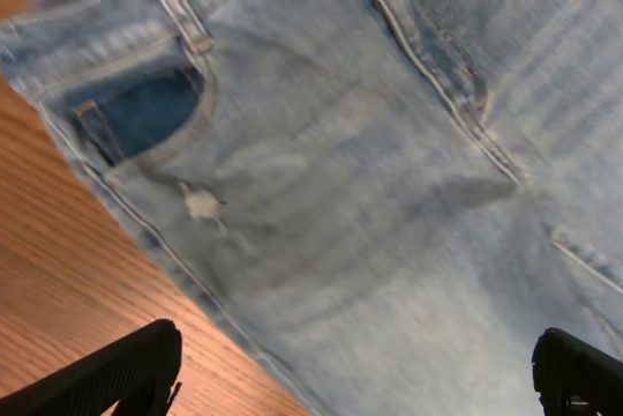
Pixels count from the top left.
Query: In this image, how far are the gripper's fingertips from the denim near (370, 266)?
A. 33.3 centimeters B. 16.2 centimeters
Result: B
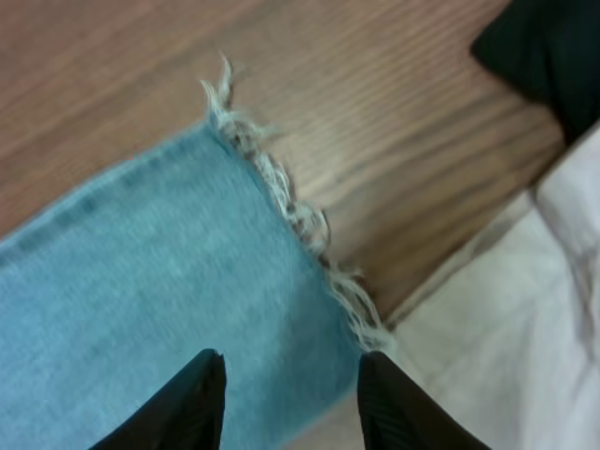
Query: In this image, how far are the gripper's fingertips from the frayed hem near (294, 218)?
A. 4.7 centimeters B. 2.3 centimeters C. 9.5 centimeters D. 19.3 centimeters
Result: C
